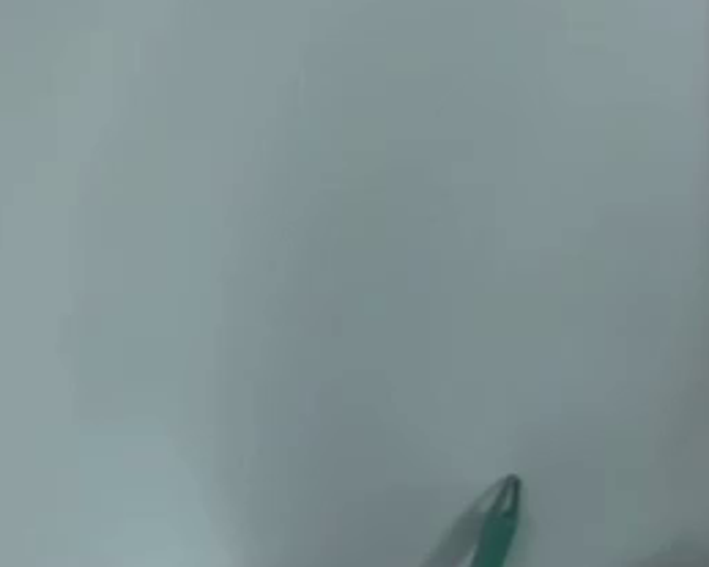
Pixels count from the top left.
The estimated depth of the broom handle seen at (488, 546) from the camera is 8.2 in.
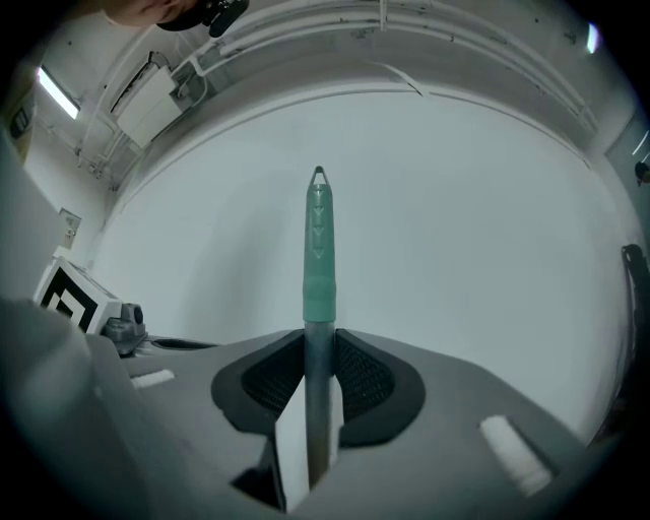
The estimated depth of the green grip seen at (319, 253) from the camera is 3.8 in.
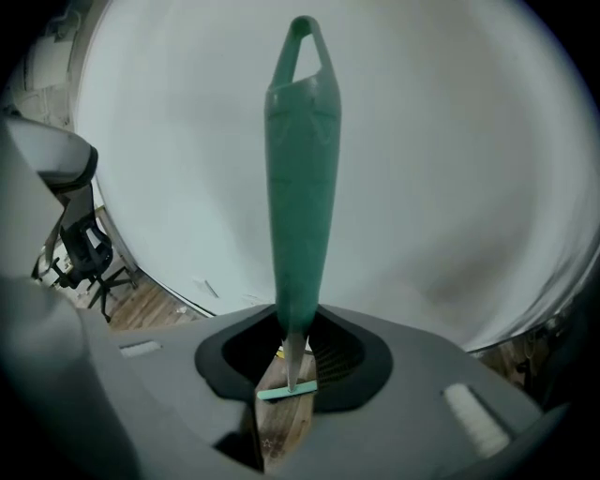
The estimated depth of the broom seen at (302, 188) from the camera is 2.1 in.
